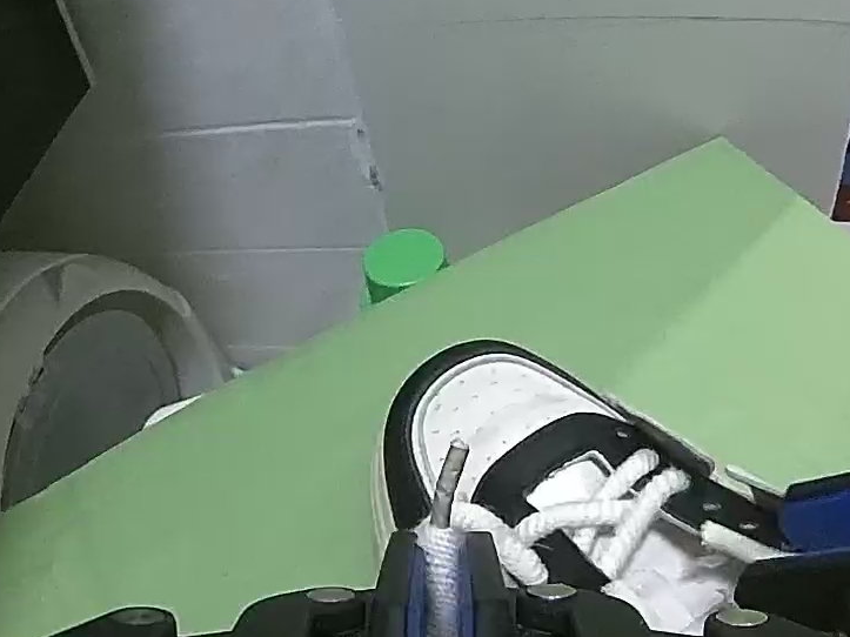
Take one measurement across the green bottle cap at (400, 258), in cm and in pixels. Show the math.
Real size ~ 4.9 cm
Opposite edges: (363, 277), (439, 239)
Size in pixels = sqrt((439 - 363)**2 + (277 - 239)**2) = 85 px
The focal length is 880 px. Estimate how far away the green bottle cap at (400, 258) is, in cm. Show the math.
Depth = focal length * real size / size in pixels = 880 * 4.9 / 85 = 50.7 cm
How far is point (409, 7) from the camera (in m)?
0.426
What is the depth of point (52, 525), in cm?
35.3
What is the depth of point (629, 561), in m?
0.213
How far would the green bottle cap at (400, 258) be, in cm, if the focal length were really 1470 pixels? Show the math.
Depth = focal length * real size / size in pixels = 1470 * 4.9 / 85 = 84.7 cm
